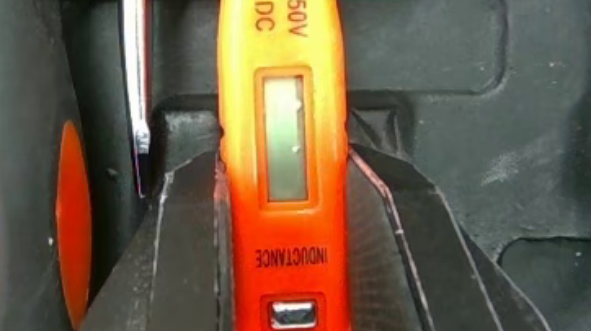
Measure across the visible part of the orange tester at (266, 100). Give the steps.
True size ≈ 1.8 cm
Opposite edges: (220, 102), (347, 97)
Size in pixels = sqrt((347 - 220)^2 + (102 - 97)^2) = 127 px
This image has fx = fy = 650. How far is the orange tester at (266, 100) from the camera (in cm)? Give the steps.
Distance from the camera = focal length * true size / size in pixels = 650 * 1.8 / 127 = 9.2 cm
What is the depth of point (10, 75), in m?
0.092
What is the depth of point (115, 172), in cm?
10.8
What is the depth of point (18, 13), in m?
0.094
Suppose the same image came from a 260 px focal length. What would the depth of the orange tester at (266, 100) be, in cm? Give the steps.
Distance from the camera = focal length * true size / size in pixels = 260 * 1.8 / 127 = 3.7 cm
